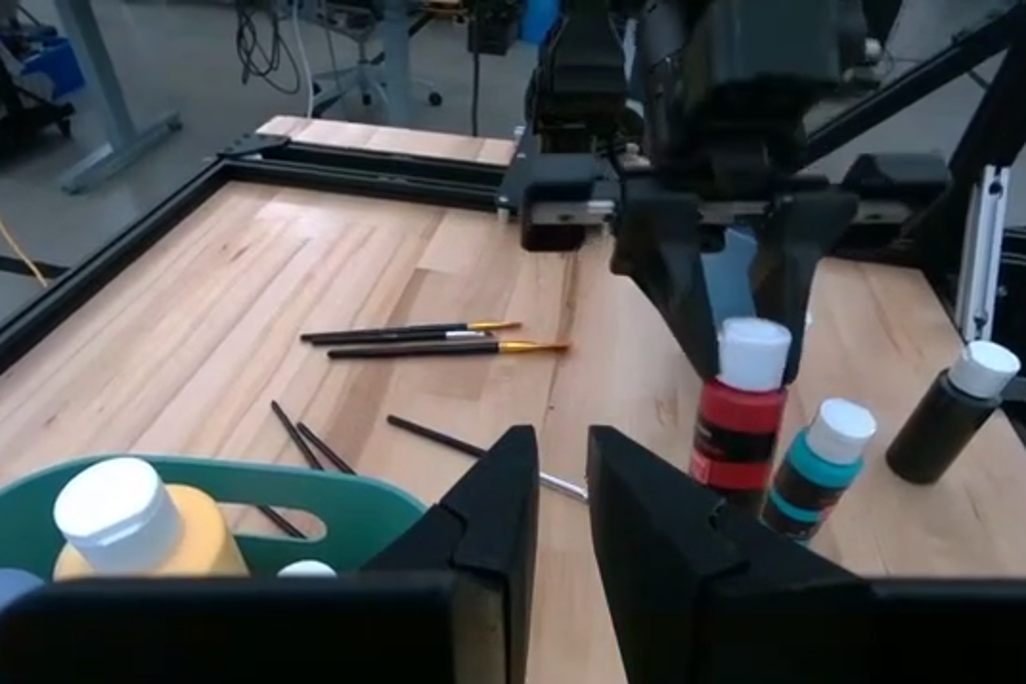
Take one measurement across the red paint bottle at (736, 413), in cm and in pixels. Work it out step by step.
True size: about 3.2 cm
Opposite edges: (701, 406), (780, 422)
Size in the image = sqrt((780 - 701)^2 + (422 - 406)^2) = 81 px
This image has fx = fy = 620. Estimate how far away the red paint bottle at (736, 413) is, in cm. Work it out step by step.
Distance = focal length * true size / size in the image = 620 * 3.2 / 81 = 24.5 cm
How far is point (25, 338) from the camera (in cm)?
45.8
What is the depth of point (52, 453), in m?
0.39
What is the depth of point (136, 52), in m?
3.46
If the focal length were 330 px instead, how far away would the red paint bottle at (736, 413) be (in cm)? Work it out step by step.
Distance = focal length * true size / size in the image = 330 * 3.2 / 81 = 13.0 cm
